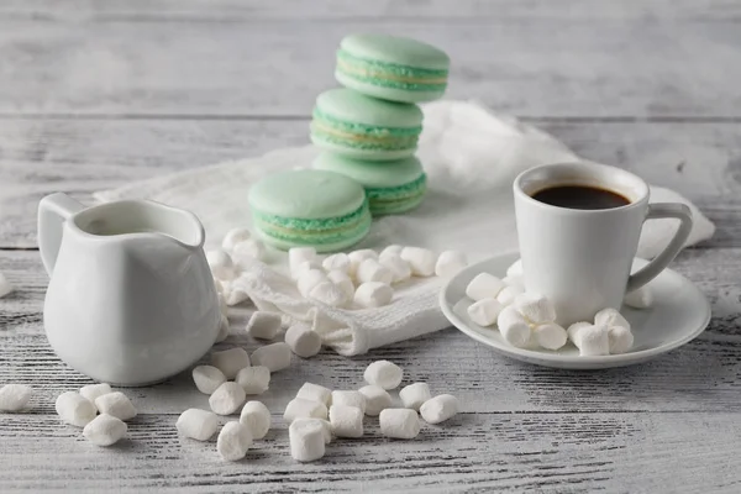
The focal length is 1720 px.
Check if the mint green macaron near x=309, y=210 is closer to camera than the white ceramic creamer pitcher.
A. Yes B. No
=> B
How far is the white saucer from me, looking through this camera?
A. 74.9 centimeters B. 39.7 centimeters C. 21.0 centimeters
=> A
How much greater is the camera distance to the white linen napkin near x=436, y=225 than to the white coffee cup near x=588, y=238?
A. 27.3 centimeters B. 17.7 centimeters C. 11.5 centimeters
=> B
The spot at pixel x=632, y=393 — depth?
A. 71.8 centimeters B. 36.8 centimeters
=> A
